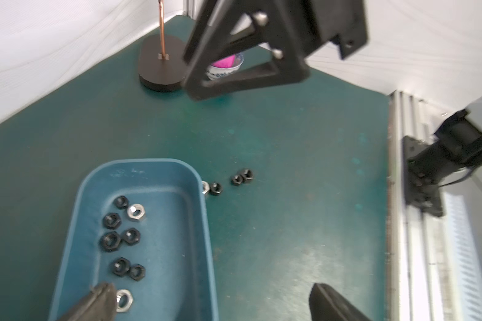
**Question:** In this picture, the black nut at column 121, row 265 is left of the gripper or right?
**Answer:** To center on the black nut at column 121, row 265, the arm must translate left.

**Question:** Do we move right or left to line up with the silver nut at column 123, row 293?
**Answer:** In this image, the silver nut at column 123, row 293 sits on the gripper's left.

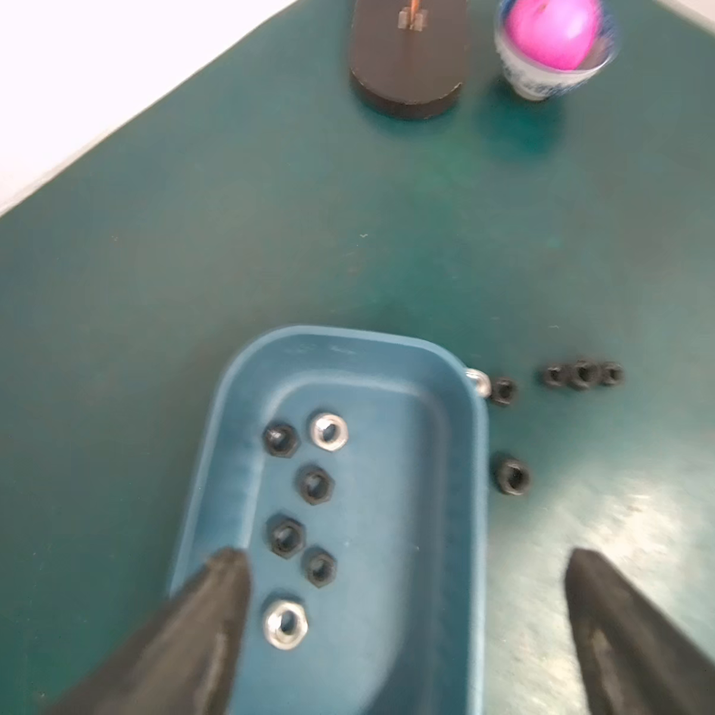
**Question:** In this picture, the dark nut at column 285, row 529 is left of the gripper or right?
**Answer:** To center on the dark nut at column 285, row 529, the arm must translate left.

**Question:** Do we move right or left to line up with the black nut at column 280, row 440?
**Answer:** In this image, the black nut at column 280, row 440 sits on the gripper's left.

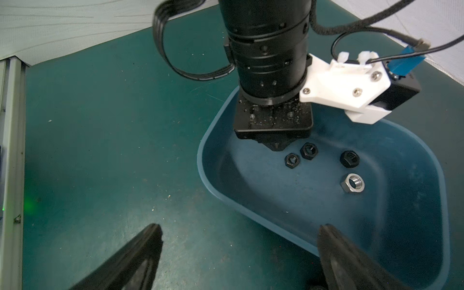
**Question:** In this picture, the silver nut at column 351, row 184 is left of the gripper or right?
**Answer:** To center on the silver nut at column 351, row 184, the arm must translate right.

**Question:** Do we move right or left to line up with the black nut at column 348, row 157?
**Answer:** In this image, the black nut at column 348, row 157 sits on the gripper's right.

